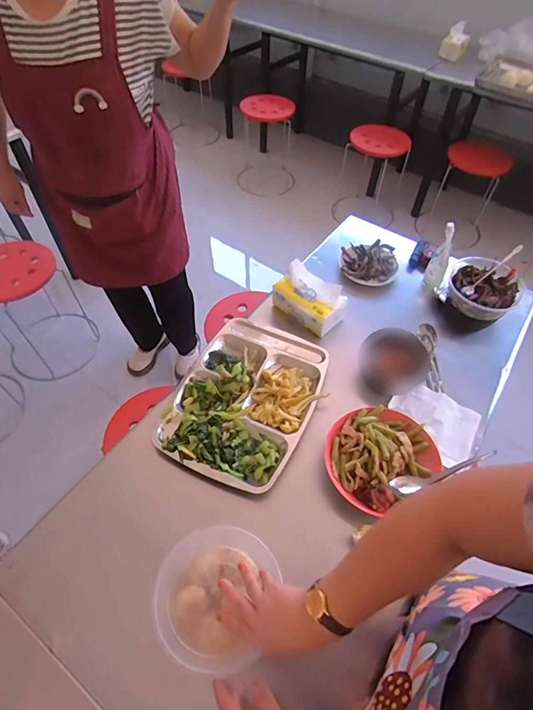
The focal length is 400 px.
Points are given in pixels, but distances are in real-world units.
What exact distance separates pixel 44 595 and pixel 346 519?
481 millimetres

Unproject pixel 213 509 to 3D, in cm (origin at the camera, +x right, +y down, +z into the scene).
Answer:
(-9.2, 27.1, 70.0)

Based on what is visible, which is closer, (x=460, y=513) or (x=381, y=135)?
(x=460, y=513)

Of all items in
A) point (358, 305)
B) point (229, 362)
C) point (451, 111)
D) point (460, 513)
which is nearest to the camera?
point (460, 513)

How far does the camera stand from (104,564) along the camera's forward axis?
0.614 m

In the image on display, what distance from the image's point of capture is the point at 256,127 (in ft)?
8.579

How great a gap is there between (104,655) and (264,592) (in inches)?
10.11

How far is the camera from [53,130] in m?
0.872

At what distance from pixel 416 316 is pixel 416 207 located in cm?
161.9

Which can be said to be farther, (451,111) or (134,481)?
(451,111)

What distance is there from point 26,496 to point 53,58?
55.43 inches

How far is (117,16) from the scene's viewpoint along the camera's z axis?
79.8 cm

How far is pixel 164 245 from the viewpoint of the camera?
3.979 feet

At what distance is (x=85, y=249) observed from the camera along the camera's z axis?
116.9cm

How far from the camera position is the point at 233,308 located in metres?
1.361

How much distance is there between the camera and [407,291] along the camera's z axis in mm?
1006

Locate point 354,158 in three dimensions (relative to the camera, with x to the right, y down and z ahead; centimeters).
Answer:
(49.4, -110.2, 227.1)

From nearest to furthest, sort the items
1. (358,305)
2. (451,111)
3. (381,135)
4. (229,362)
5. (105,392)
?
1. (229,362)
2. (358,305)
3. (105,392)
4. (381,135)
5. (451,111)

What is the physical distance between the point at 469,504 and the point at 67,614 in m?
0.570

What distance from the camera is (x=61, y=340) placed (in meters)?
1.718

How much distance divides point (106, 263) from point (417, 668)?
1175 millimetres

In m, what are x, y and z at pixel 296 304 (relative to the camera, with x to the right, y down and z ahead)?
(0.064, -0.108, 0.870)
